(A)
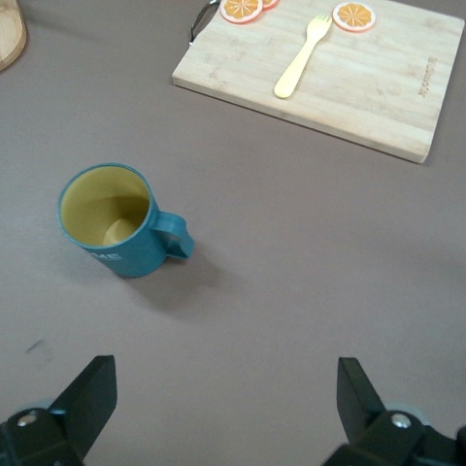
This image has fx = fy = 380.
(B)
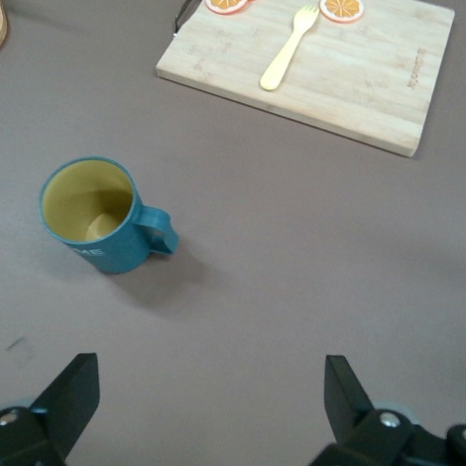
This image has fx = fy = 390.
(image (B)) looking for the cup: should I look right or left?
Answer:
left
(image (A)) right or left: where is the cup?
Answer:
left
